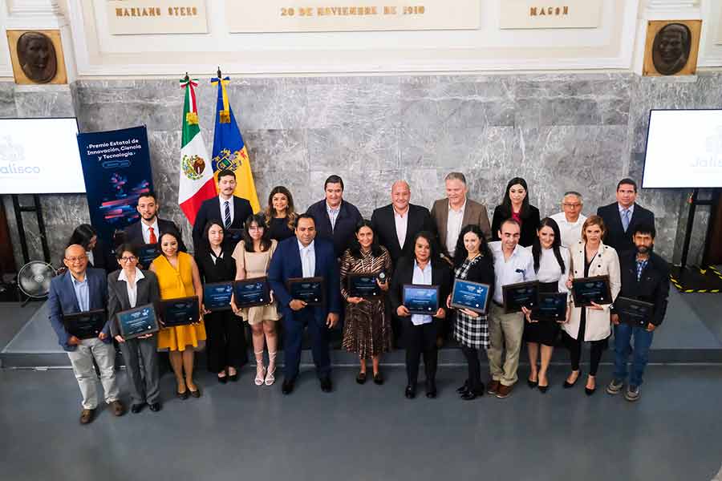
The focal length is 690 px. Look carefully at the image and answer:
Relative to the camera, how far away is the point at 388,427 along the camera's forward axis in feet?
19.4

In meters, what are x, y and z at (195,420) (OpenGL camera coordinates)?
(-1.46, -1.58, -6.06)

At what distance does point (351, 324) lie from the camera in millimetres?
6277

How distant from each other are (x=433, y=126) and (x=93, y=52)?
412cm

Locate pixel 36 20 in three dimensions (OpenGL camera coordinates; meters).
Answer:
(-3.65, 2.48, -7.76)

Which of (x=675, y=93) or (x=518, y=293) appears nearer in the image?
(x=518, y=293)

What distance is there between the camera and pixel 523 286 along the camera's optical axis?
5703 millimetres

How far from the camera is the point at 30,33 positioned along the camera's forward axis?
777 centimetres

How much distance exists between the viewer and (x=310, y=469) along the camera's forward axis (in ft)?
17.9

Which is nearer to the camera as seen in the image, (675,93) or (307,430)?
(307,430)

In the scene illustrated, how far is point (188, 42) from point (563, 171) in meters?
4.76

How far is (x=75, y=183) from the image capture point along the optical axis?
815 cm

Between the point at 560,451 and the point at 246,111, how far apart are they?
5.21 meters

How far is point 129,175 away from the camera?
8047 mm

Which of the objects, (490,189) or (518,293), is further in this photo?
(490,189)

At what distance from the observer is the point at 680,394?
6309mm

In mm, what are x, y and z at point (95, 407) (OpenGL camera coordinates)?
(-2368, -1489, -6145)

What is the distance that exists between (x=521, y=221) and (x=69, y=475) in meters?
4.48

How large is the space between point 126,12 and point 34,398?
441 centimetres

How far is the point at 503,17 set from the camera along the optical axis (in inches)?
312

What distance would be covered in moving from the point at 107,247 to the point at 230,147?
1821 millimetres
